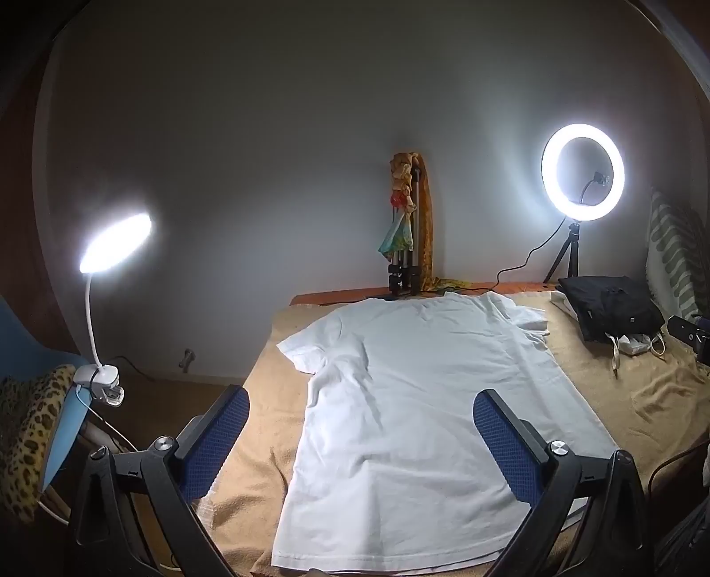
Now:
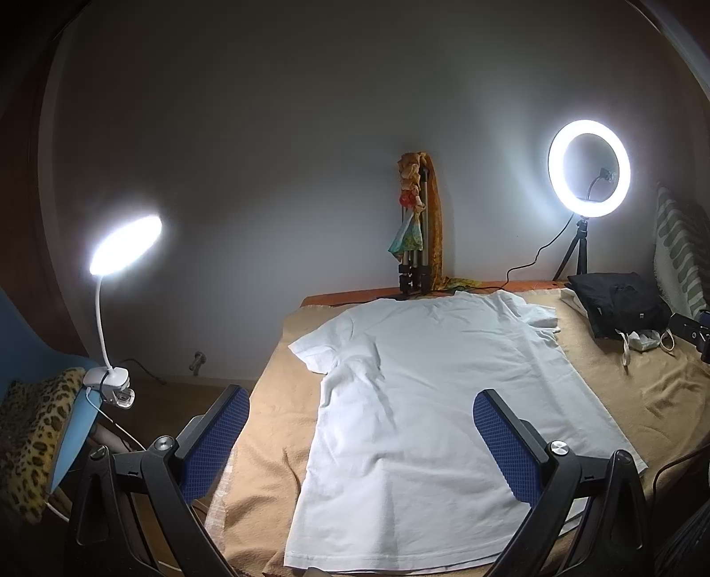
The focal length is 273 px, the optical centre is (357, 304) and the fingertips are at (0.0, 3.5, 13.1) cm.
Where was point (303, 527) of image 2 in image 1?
[290, 527]
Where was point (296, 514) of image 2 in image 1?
[283, 514]
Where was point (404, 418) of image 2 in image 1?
[392, 419]
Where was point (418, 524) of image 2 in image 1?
[405, 525]
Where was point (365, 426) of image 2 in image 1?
[352, 427]
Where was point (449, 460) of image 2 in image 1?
[436, 462]
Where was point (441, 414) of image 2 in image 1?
[428, 416]
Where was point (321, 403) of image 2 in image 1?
[308, 403]
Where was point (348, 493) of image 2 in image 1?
[335, 493]
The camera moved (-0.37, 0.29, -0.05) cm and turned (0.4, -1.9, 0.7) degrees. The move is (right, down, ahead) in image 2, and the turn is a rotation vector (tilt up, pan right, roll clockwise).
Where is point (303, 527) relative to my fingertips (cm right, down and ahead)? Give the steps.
In image 1: (290, 527)
Lens distortion: too large to triangulate
Estimated depth ≈ 19.6 cm
Right of the camera ≈ -5.3 cm
Down from the camera ≈ 21.7 cm
From the fingertips = (right, down, depth) - fingertips = (-5.3, 21.7, 19.6) - (0.0, 3.5, 13.1) = (-5.3, 18.2, 6.5) cm
Between the fingers? no
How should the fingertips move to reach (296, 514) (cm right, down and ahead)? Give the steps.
In image 1: (283, 514)
Lens distortion: too large to triangulate
Estimated depth ≈ 20.9 cm
Right of the camera ≈ -6.2 cm
Down from the camera ≈ 21.0 cm
From the fingertips = (right, down, depth) - fingertips = (-6.2, 21.0, 20.9) - (0.0, 3.5, 13.1) = (-6.2, 17.5, 7.8) cm
Between the fingers? no
